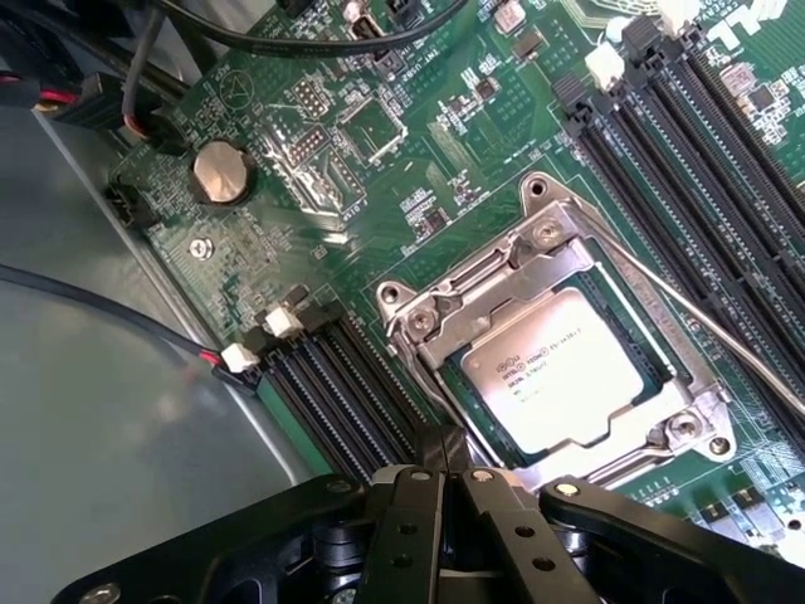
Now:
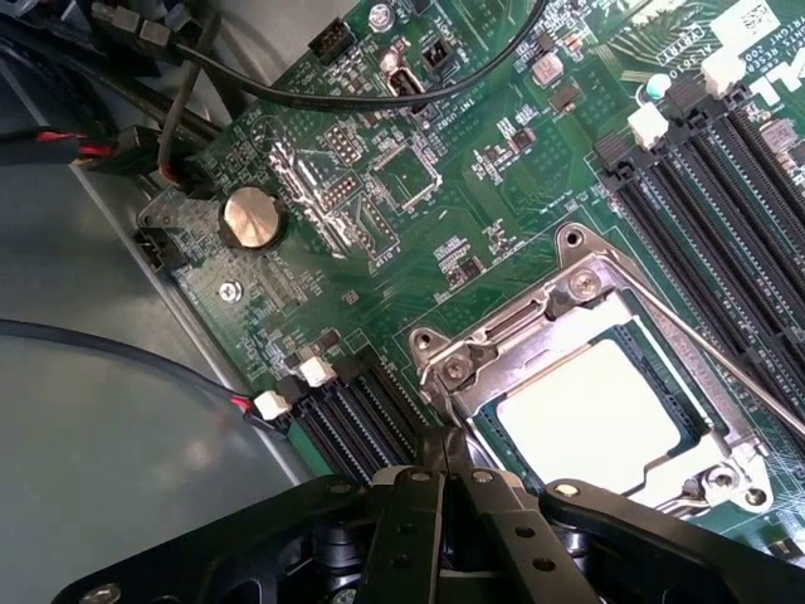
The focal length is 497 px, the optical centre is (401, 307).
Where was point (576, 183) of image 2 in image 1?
[540, 131]
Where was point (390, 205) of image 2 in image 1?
[357, 158]
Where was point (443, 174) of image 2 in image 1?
[408, 125]
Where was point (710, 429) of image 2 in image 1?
[672, 376]
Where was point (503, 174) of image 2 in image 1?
[468, 124]
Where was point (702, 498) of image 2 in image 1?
[666, 448]
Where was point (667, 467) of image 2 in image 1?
[630, 416]
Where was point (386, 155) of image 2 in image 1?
[353, 108]
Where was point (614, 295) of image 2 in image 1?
[577, 241]
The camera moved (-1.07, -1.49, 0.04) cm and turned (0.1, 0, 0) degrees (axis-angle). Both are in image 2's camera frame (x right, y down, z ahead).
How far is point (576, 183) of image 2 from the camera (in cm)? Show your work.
Match in image 1: (540, 131)
Lens distortion: small
With the camera's turn undone = (540, 131) rotated by (-0.1, 0, 0) degrees = (540, 132)
Parallax in y = 132 − 183 = -51 px
Pixels from centre = 132 − 307 = -175 px
Depth = (focal length × move down − pixels from centre × move ahead) ÷ parallax = (497 × (-1.49) − (-175) × 0.04) ÷ (-51) = (-740.53 − (-7)) ÷ (-51) = -733.53 ÷ (-51) = 14.4 cm
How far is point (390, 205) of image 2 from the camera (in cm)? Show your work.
Match in image 1: (357, 158)
Lens distortion: small
With the camera's turn undone = (357, 158) rotated by (-0.1, 0, 0) degrees = (357, 159)
Parallax in y = 159 − 205 = -46 px
Pixels from centre = 159 − 307 = -148 px
Depth = (focal length × move down − pixels from centre × move ahead) ÷ parallax = (497 × (-1.49) − (-148) × 0.04) ÷ (-46) = (-740.53 − (-5.92)) ÷ (-46) = -734.61 ÷ (-46) = 16.0 cm
